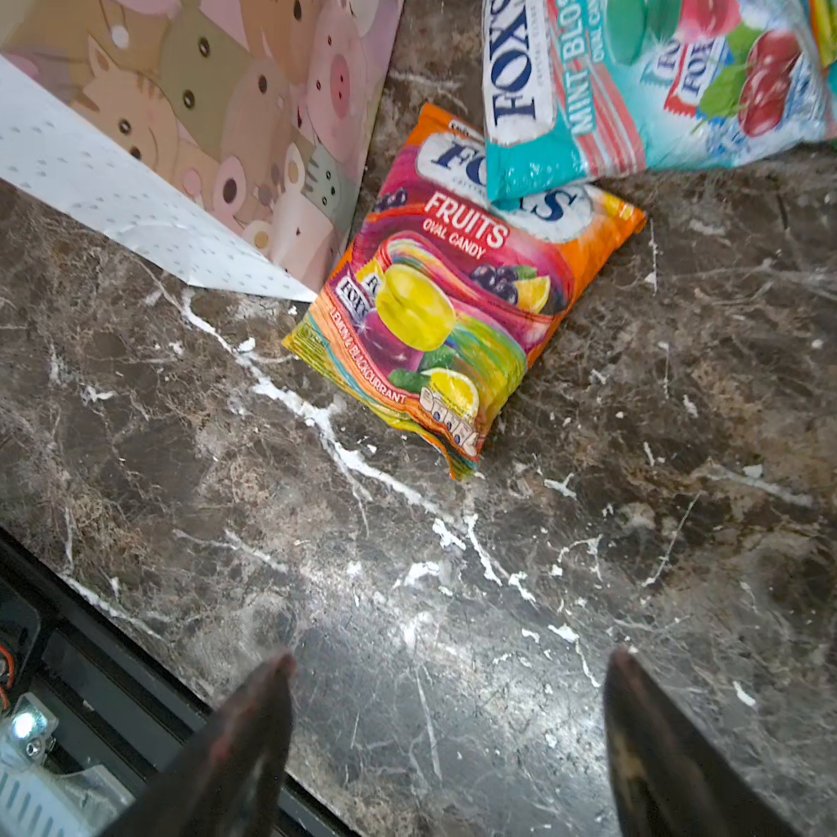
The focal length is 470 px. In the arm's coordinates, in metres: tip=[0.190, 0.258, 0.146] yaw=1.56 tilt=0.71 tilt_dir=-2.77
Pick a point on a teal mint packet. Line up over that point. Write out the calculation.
Teal mint packet: pixel (647, 95)
Going straight down, the gripper lands at: (530, 579)
Gap right in the picture: about 0.063 m
Gap up in the picture: about 0.191 m
Picture right, in the arm's axes = (cos(yaw), sin(yaw)) = (cos(1.56), sin(1.56)) = (0.011, 1.000)
Picture up, in the arm's axes = (-sin(yaw), cos(yaw)) = (-1.000, 0.011)
Move = gap right * picture right + gap up * picture up = 0.063 * (0.011, 1.000) + 0.191 * (-1.000, 0.011) = (-0.190, 0.065) m
Target = tip + move = (0.190, 0.258) + (-0.190, 0.065) = (0.000, 0.323) m
Distance to move = sqrt((-0.190)^2 + 0.065^2) = 0.201 m
Lined up before moving (within 0.02 m)? 0.201 >= 0.02, so no
